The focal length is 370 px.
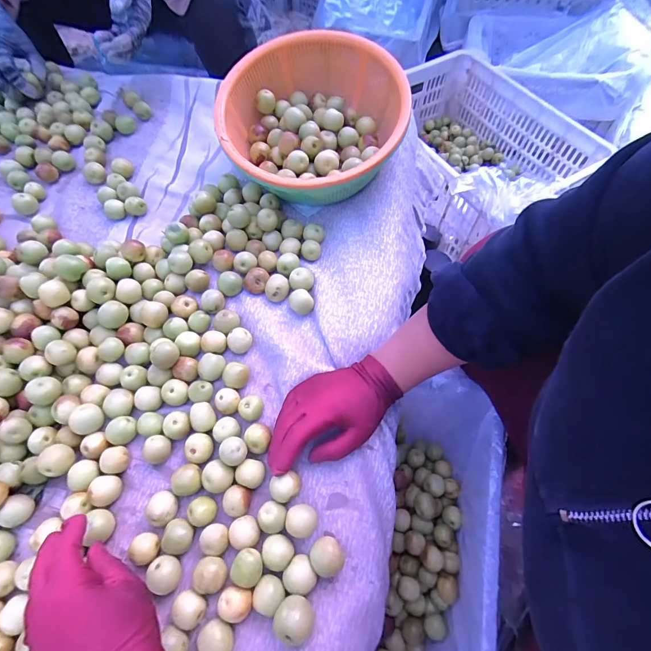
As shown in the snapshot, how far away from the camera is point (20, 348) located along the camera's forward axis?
1.378 ft

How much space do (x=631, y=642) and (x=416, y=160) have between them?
62.1 cm

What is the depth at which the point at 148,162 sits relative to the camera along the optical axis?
62.2 cm

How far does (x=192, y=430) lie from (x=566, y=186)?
80.2 centimetres

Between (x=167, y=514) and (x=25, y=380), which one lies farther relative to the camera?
(x=25, y=380)

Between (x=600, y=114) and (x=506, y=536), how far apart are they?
1.192 m

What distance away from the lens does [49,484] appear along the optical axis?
15.62 inches

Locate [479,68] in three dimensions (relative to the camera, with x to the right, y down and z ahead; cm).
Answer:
(42.7, -71.2, 102.5)

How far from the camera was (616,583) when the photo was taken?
7.66 inches

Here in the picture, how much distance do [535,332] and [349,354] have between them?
0.196m

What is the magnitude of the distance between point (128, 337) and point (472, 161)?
0.971 meters

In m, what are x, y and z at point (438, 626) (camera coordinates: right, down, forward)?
(0.154, 0.411, 0.499)

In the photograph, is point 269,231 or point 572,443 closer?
point 572,443

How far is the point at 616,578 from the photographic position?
19.6 centimetres

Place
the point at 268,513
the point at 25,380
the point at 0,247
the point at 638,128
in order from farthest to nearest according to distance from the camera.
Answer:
the point at 638,128 → the point at 0,247 → the point at 25,380 → the point at 268,513

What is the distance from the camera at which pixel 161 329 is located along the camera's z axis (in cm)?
45.1

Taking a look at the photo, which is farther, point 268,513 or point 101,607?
point 268,513

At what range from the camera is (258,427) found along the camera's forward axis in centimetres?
39.2

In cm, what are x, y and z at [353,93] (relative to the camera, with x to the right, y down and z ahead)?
(4.4, -36.4, 58.0)

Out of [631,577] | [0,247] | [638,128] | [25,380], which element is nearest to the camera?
[631,577]

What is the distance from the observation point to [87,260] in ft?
1.561

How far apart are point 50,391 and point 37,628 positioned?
230mm

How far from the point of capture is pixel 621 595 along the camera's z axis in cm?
19.1
